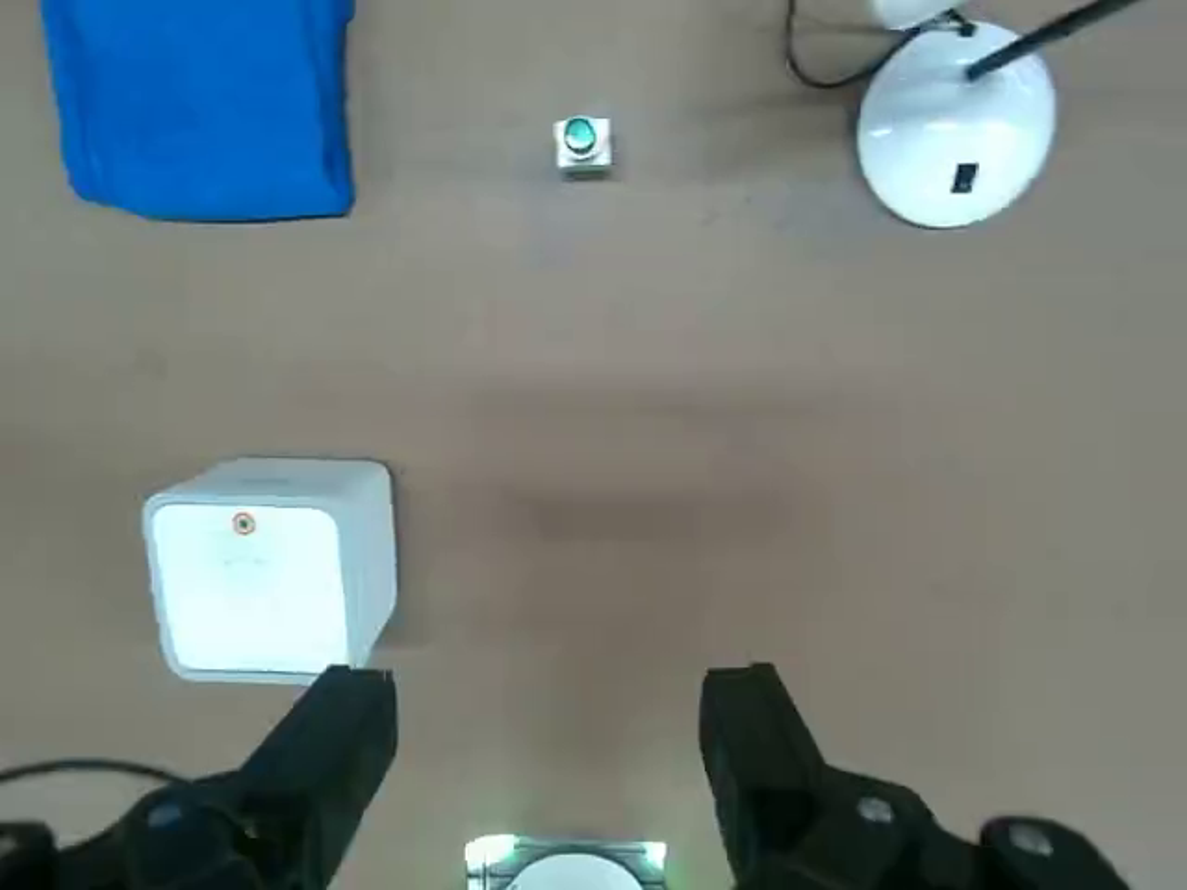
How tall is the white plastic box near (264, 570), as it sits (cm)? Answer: 11.7 centimetres
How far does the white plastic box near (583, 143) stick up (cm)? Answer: 7.1 centimetres
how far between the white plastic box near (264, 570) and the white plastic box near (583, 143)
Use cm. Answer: 37.0 centimetres
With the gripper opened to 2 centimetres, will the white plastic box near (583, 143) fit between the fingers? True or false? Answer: false
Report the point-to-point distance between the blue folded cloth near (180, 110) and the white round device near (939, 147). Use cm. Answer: 54.7 centimetres
